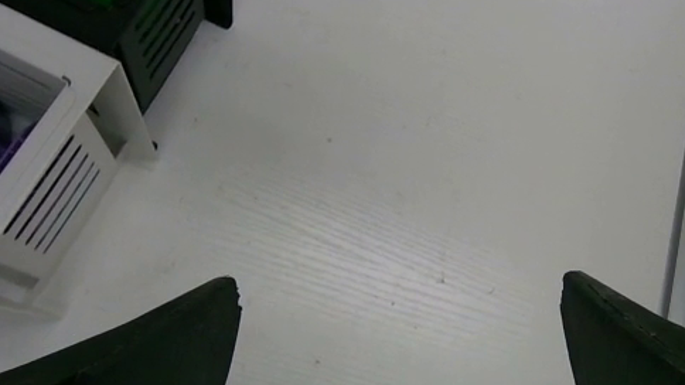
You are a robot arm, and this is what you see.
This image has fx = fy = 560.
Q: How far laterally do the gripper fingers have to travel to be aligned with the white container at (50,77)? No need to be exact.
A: 14 centimetres to the left
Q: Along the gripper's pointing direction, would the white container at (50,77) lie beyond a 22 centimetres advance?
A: no
